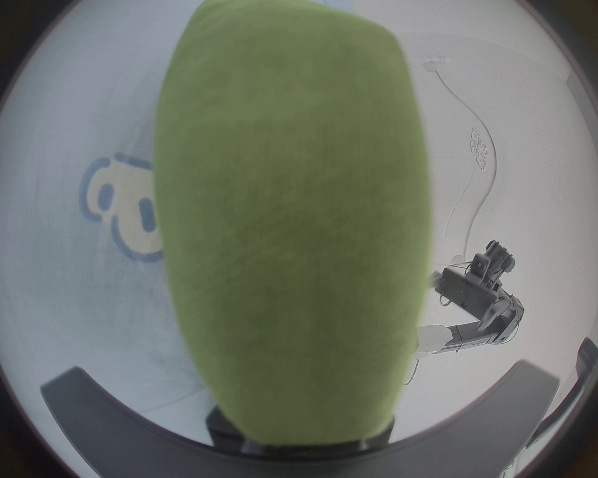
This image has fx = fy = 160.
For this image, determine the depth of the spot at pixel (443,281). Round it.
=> approx. 21 cm
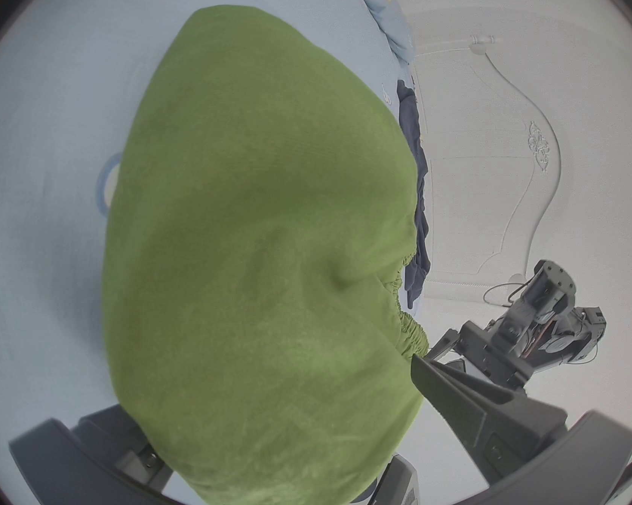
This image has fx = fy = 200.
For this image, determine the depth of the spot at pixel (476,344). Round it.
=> approx. 18 cm
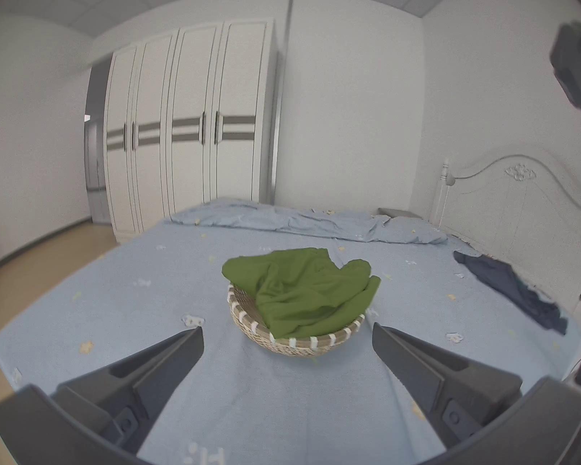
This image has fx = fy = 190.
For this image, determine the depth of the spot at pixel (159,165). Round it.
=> approx. 132 cm
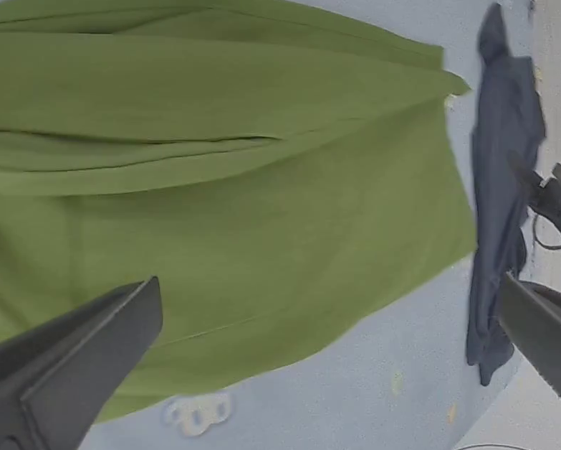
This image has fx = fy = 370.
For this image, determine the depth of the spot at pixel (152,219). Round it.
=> approx. 18 cm
